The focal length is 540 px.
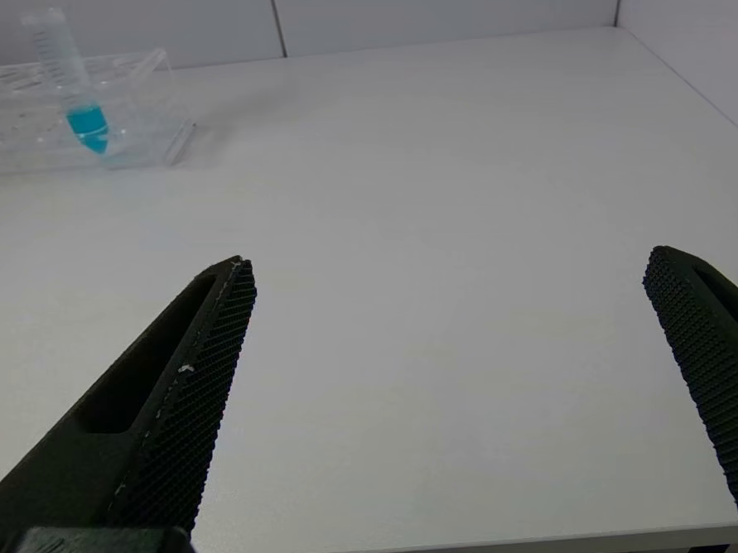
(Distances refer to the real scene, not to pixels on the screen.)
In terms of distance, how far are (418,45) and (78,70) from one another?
0.39 meters

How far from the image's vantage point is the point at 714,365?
9.1cm

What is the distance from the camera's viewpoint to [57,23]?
0.43 meters

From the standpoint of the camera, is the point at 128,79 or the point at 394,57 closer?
the point at 128,79

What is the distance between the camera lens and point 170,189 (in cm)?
46.8

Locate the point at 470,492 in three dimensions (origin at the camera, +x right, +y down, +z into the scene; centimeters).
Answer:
(4.6, 9.7, 23.8)

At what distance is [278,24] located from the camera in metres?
0.68

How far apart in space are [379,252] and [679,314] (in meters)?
0.28

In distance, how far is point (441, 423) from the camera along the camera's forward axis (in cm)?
26.5

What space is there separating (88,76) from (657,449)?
19.68 inches

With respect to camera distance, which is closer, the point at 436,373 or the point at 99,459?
the point at 99,459

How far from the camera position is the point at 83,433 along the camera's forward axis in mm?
78

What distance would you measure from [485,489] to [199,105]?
529 mm

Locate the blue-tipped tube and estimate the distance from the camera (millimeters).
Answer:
(77, 90), 459 millimeters

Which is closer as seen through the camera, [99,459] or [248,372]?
[99,459]

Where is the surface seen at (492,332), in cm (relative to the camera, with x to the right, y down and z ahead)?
(7.1, 3.2, 30.5)

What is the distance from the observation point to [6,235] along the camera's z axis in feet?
1.45

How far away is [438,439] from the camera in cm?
25.8
